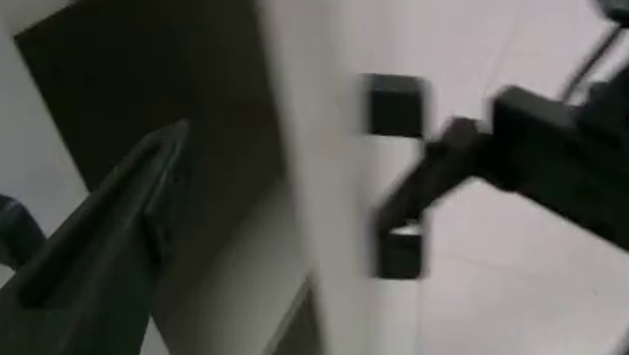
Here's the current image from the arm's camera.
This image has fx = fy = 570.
Query: Is the point at (478, 49) more in the foreground than the point at (112, 272)? Format: JSON
Result: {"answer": false}
Query: Estimate the true distance between the point at (106, 284) and the point at (478, 49). [centimeters] Format: JSON
Result: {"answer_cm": 145}
Query: what depth is the point at (532, 241) at
[centimeters] Format: JSON
Result: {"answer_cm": 101}
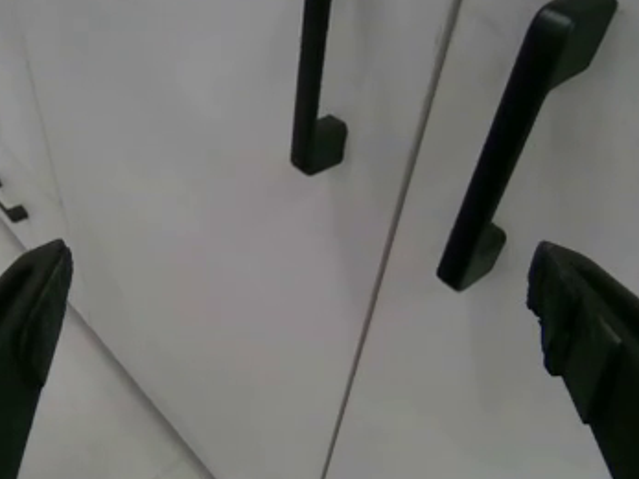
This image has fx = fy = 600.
Query: Is the point at (231, 371) more in the foreground than the point at (501, 349)? Format: JSON
Result: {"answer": false}
Query: Estimate the true distance between the point at (231, 371) and the point at (501, 349). [centimeters] Format: JSON
Result: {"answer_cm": 26}
Query: what depth is the point at (54, 269) at
[centimeters] Format: JSON
Result: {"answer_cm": 11}
